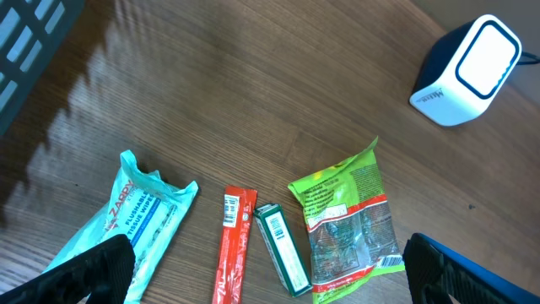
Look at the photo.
(1) Distance from the end of the fingers to the green box at pixel 272,225, please. Give it in millimeters.
Solution: 187 mm.
(2) What's the sideways correction so the jaws line up with the bag at pixel 143,212 in millimeters?
Solution: Left: 112 mm.
(3) how much to nudge the hand left or right for the green snack packet at pixel 340,195
Give it in millimeters.
Solution: Right: 77 mm.
(4) Range to the green snack packet at pixel 340,195 in millimeters?
Solution: 303 mm.
(5) Along the gripper's pointing direction, would the bag at pixel 143,212 lie beyond a 200 mm advance? Answer yes or no.
Solution: No.
